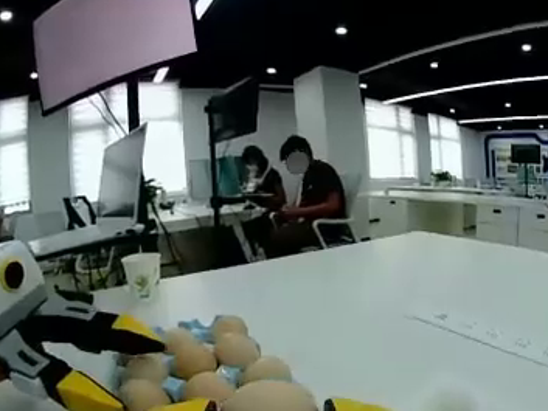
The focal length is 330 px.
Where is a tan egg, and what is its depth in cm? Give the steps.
Location: (238, 349)
Endpoints: (214, 346), (257, 353)
Size in pixels = √((257 − 214)² + (353 − 346)²) = 44 px
Actual size ≈ 4.0 cm
Distance = focal length × actual size / size in pixels = 330 × 4.0 / 44 = 30.0 cm
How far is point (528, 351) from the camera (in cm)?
28.2
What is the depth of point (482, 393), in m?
0.240
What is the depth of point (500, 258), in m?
0.663
